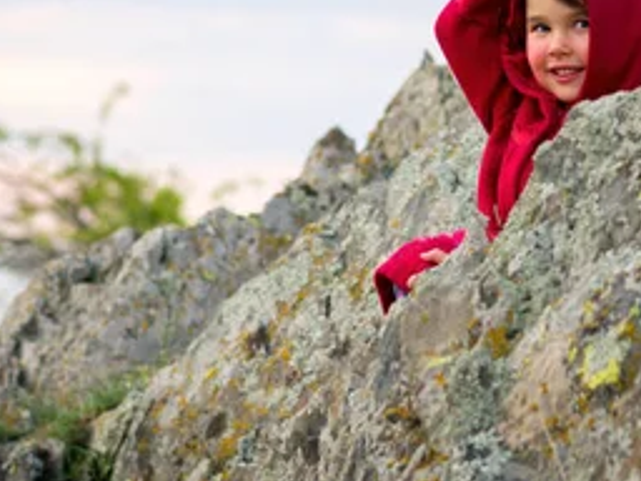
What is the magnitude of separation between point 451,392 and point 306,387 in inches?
121

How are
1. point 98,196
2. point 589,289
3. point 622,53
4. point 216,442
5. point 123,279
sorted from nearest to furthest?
point 589,289 → point 622,53 → point 216,442 → point 123,279 → point 98,196

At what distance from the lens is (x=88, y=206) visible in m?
34.3

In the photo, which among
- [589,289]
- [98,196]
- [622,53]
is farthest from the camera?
[98,196]

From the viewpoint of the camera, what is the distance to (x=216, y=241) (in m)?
14.7

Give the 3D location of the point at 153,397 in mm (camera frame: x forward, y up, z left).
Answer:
(11517, -1150, 1224)

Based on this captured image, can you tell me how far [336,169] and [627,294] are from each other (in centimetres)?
936

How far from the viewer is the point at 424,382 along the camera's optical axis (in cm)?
720

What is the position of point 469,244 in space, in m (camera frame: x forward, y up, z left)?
(7.78, -0.02, -0.75)

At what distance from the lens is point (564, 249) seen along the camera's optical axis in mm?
7069

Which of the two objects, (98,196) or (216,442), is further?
(98,196)

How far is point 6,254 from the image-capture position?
33312mm

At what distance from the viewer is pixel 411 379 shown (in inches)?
291

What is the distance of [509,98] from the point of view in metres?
8.69

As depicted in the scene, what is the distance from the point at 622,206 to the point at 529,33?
168 cm

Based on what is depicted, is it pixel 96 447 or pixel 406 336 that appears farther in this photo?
pixel 96 447

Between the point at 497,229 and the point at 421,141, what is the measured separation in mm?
5552

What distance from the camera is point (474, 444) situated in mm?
6646

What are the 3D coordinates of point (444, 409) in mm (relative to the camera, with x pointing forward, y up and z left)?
(6939, -757, -557)

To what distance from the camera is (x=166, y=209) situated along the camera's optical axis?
36.6 m

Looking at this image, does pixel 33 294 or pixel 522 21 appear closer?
pixel 522 21

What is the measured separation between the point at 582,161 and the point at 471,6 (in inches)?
66.5

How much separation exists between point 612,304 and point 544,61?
207cm
